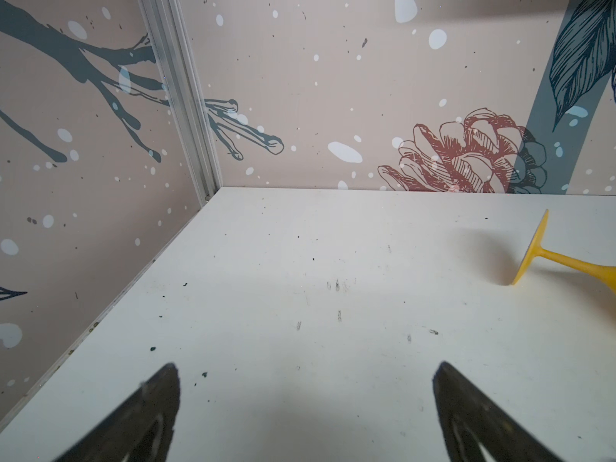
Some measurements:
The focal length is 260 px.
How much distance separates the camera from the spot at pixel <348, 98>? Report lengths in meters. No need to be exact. 0.42 meters
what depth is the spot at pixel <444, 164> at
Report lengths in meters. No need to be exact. 0.45 meters
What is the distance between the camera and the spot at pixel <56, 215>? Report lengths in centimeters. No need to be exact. 28 centimeters
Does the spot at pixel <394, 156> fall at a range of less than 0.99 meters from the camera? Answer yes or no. yes
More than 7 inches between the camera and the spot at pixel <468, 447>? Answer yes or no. no
